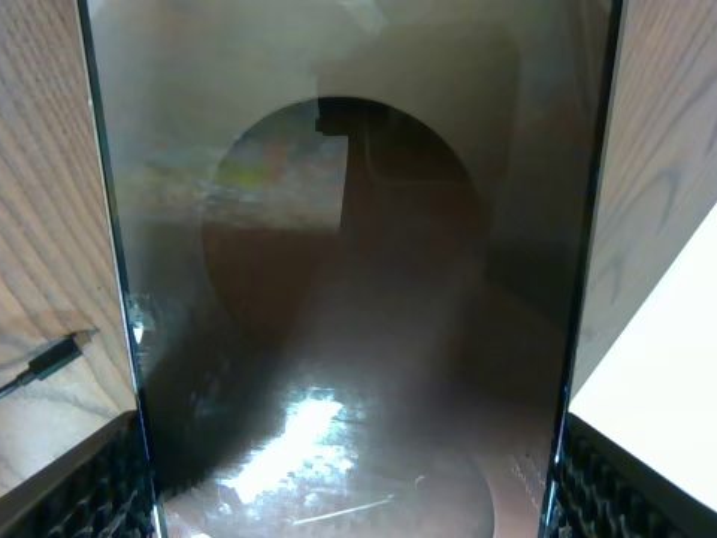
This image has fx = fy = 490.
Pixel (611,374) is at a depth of 68.3 centimetres.
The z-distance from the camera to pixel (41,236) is 20.4 centimetres.
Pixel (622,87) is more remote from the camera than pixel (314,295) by 19.6 centimetres.
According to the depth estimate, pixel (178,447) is 9.0 centimetres from the camera.
